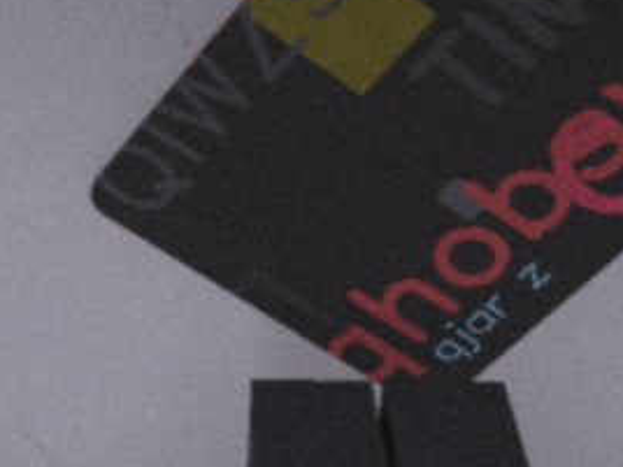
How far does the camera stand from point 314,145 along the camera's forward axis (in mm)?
132

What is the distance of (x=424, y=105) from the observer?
13.0 centimetres

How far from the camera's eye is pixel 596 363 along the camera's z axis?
15.3 cm

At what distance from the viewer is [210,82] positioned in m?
0.127

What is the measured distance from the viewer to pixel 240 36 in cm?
12.4

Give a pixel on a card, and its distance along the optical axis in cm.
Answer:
(549, 8), 12.4 cm

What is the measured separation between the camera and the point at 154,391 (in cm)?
15.3

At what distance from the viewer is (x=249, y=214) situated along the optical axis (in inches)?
5.39
